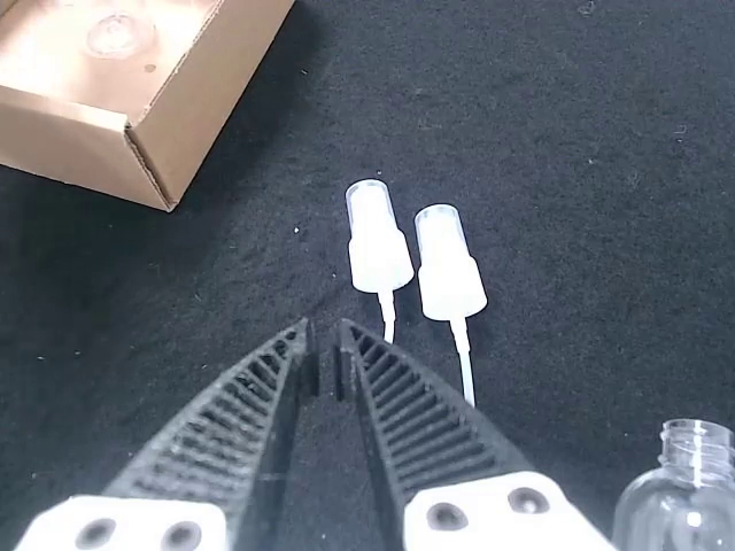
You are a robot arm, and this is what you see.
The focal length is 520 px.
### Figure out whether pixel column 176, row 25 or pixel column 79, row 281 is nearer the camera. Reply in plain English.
Looking at pixel column 79, row 281 and pixel column 176, row 25, the camera sits closer to pixel column 79, row 281.

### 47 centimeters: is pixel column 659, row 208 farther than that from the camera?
No

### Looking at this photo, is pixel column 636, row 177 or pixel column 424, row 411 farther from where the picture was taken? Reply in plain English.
Between pixel column 424, row 411 and pixel column 636, row 177, the one that lies farther from the camera is pixel column 636, row 177.

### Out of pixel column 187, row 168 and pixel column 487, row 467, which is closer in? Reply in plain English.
When pixel column 187, row 168 and pixel column 487, row 467 are compared by distance to the camera, the closer is pixel column 487, row 467.

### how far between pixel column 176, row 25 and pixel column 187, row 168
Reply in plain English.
The vector from pixel column 176, row 25 to pixel column 187, row 168 has a length of 10.4 centimeters.

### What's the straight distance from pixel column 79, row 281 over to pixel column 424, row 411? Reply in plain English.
From pixel column 79, row 281 to pixel column 424, row 411 it is 16.9 centimeters.

